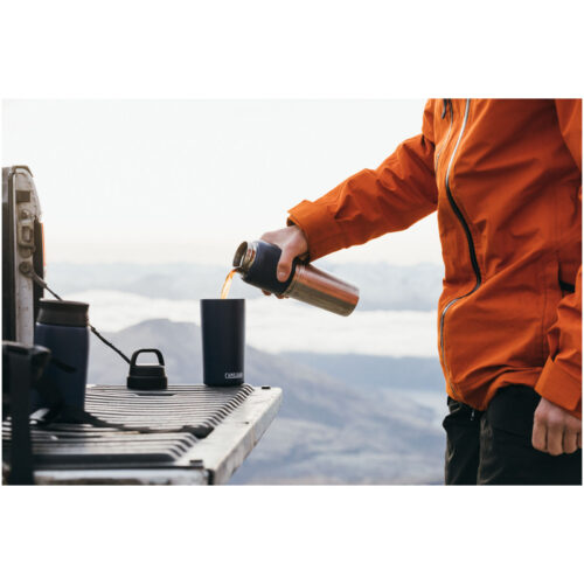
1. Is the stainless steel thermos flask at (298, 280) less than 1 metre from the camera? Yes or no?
No
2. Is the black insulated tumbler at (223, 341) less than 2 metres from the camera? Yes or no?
No
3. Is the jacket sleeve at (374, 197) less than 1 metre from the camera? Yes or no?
No
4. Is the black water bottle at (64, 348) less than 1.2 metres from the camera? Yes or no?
No
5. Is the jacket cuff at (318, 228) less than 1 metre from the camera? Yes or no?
No
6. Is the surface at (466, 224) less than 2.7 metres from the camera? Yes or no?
Yes
